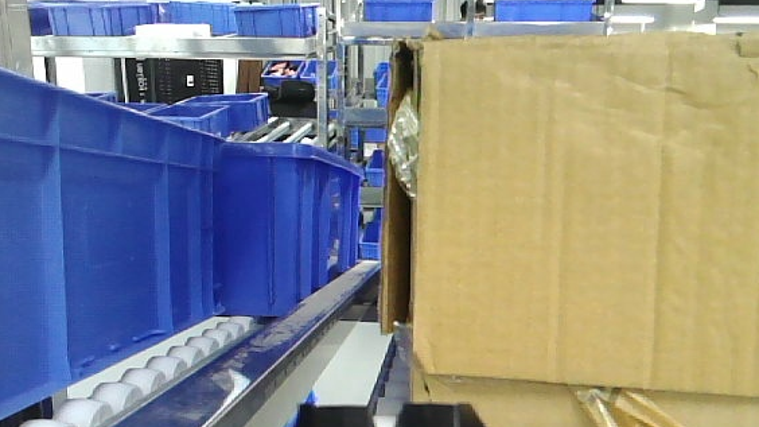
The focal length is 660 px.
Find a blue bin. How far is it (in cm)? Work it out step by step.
Pixel: (382, 4)
Endpoints: (364, 6), (432, 6)
Size in the image = 432 − 364 = 68 px
Physical size ≈ 24.5 cm
Depth = focal length × physical size ÷ size in the image = 660 × 24.5 ÷ 68 = 237.8 cm
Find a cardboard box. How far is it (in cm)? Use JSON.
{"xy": [610, 218], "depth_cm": 29.2}
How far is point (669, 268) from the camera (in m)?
0.289
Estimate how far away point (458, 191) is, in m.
0.305
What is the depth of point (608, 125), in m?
0.292
